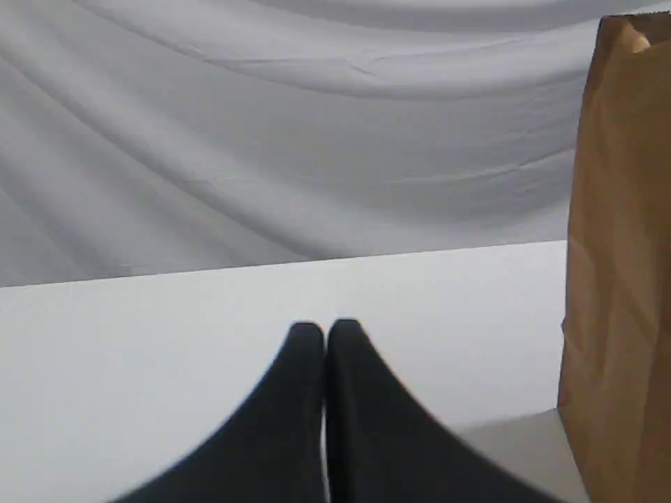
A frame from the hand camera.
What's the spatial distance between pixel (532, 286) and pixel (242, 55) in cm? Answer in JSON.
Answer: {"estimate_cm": 68.5}
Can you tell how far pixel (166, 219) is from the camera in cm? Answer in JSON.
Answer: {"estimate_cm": 122.3}
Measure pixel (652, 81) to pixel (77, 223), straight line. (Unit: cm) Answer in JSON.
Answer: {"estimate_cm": 111.5}
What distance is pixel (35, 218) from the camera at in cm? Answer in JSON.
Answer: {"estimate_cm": 118.8}
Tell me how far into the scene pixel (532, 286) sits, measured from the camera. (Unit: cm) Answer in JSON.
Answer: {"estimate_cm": 65.3}
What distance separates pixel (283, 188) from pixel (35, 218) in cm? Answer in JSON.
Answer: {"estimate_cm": 47.4}
